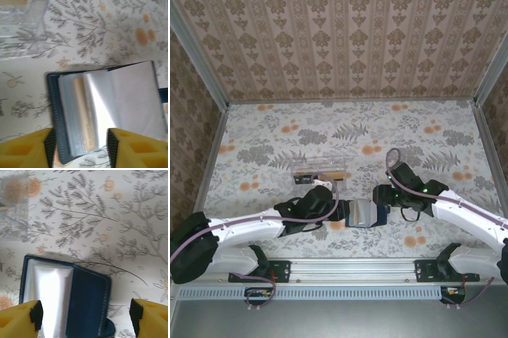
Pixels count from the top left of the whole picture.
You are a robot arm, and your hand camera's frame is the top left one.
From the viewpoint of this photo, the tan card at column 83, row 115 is 6.4 in away.
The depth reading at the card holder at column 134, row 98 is 6.9 in.
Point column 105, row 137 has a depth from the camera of 6.6 in.
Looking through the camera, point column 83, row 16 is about 7.9 in away.
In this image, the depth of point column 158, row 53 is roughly 12.2 in.
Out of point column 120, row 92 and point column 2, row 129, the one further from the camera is point column 120, row 92.
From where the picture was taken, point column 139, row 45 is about 10.7 in away.
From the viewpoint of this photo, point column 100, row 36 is 8.5 in away.
